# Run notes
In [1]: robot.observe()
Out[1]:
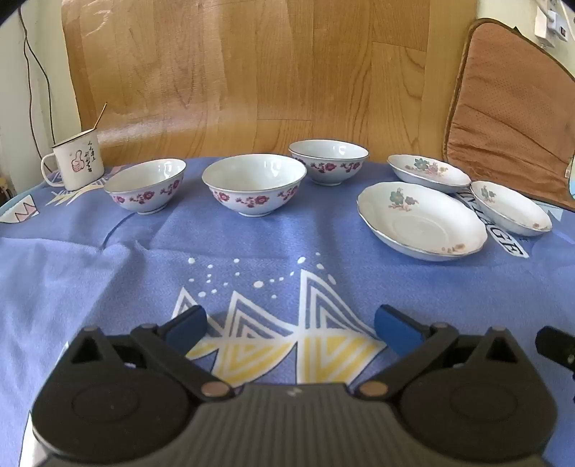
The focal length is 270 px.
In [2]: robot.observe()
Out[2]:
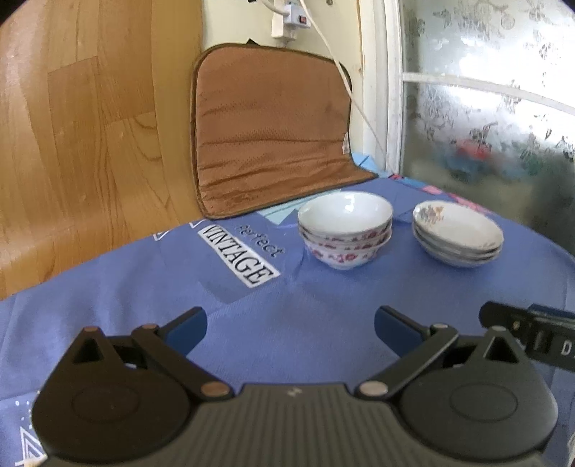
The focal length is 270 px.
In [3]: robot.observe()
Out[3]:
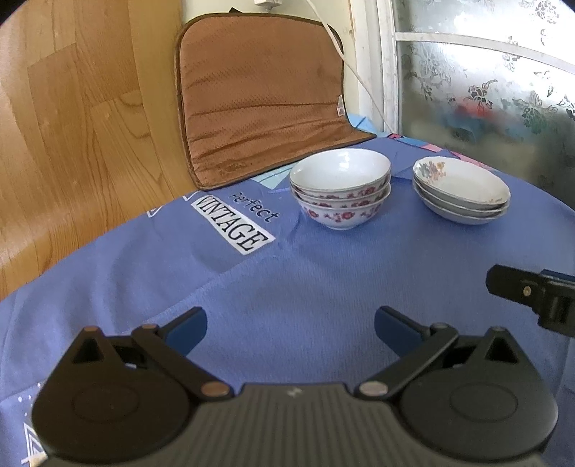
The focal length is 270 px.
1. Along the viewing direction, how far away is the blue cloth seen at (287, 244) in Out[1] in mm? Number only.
201
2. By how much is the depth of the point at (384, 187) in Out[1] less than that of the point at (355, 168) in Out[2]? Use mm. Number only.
338
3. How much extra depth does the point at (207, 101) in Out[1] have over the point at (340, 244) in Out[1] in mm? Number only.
169
